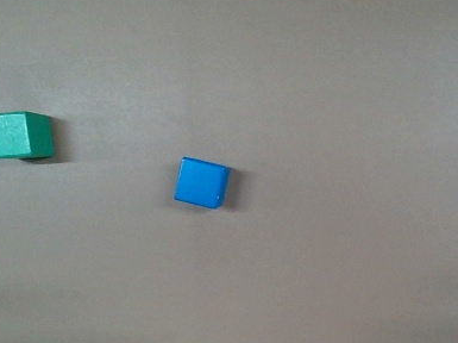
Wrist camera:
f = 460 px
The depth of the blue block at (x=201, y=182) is 51.7 cm.
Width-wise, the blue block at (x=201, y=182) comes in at 5.4 cm.
